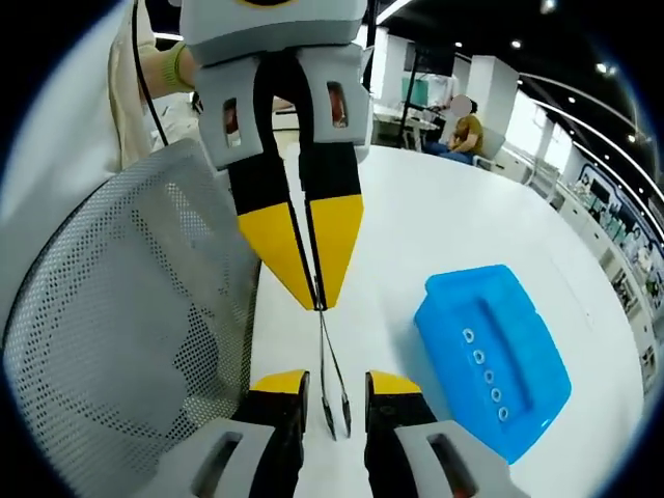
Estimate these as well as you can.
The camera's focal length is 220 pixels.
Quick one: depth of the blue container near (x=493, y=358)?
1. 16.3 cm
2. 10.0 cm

1. 16.3 cm

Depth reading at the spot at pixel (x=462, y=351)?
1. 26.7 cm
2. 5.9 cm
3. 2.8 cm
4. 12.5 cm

4. 12.5 cm

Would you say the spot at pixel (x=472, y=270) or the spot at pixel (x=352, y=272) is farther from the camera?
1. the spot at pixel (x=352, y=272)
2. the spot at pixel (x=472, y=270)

1. the spot at pixel (x=352, y=272)

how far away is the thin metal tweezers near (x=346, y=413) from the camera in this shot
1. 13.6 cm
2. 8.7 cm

1. 13.6 cm

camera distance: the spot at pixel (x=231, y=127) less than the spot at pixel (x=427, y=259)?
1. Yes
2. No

1. Yes

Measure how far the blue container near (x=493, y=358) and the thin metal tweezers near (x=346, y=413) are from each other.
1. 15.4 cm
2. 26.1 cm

1. 15.4 cm

